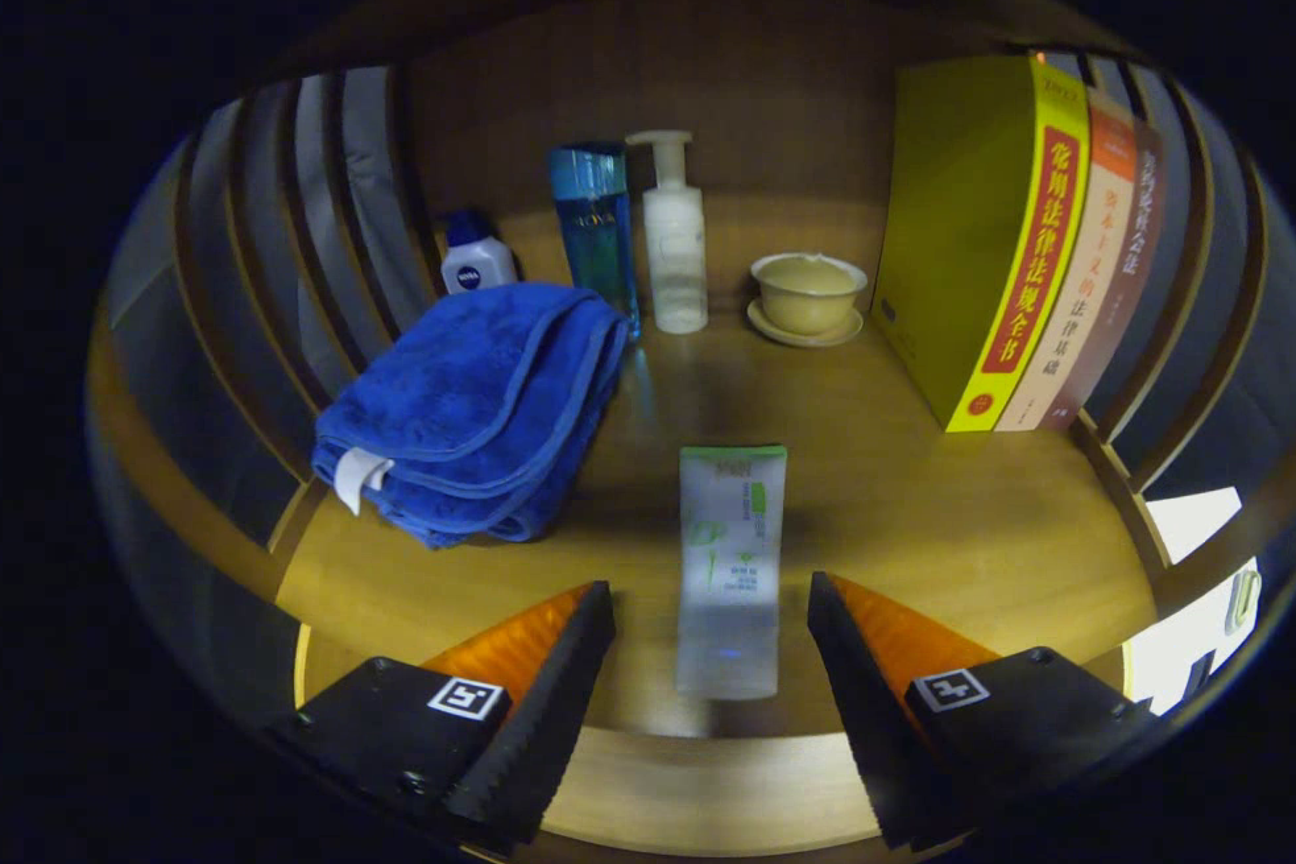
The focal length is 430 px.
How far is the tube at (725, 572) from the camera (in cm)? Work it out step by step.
Physical size ≈ 4.4 cm
Endpoints: (682, 572), (780, 573)
Size in the image = √((780 − 682)² + (573 − 572)²) = 98 px
Distance = focal length × physical size ÷ size in the image = 430 × 4.4 ÷ 98 = 19.3 cm
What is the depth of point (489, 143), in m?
0.25
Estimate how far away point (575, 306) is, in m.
0.23
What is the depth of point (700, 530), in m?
0.20
